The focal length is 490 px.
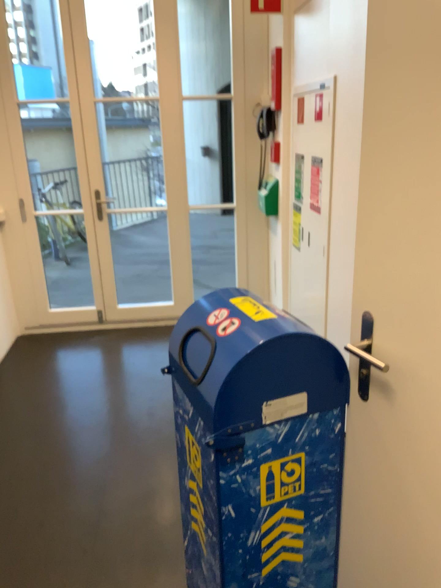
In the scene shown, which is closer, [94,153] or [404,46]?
[404,46]

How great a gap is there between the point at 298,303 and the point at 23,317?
7.23ft

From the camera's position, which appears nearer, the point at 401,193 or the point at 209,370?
the point at 401,193

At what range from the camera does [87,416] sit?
2814 millimetres

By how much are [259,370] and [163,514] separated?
125 centimetres

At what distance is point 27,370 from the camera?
11.1ft

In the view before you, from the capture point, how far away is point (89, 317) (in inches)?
159

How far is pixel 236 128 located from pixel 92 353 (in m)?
1.95

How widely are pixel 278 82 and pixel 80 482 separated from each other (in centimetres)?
246

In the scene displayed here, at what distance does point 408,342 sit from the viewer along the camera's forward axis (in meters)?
1.03

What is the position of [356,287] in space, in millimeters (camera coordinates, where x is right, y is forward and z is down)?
(320, 1154, -1)

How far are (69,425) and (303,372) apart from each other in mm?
1939

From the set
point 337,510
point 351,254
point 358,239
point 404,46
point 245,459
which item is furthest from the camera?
point 351,254

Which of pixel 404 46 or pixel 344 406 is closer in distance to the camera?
pixel 404 46

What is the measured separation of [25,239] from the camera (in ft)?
12.3

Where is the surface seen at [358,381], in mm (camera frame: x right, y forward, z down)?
(340, 1207, 230)

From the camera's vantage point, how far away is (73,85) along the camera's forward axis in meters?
3.45

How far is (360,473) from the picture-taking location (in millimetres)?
1261

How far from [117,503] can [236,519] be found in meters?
1.08

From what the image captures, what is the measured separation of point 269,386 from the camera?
117cm

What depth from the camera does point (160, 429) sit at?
105 inches

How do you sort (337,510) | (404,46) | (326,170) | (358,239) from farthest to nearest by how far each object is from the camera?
(326,170) > (337,510) > (358,239) > (404,46)

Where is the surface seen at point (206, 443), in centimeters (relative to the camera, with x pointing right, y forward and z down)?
(-3, 120, 38)
